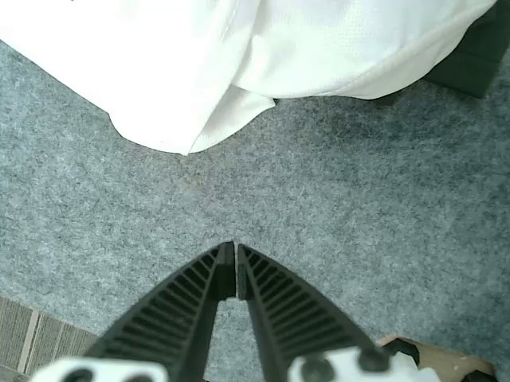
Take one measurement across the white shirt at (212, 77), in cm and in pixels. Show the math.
Physical size ≈ 20.4 cm
Edge pixels: (54, 77), (492, 77)
Size in pixels = 492 - 54 = 438 px
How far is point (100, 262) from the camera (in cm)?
23.5
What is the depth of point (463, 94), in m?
0.187
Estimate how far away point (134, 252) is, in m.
0.231
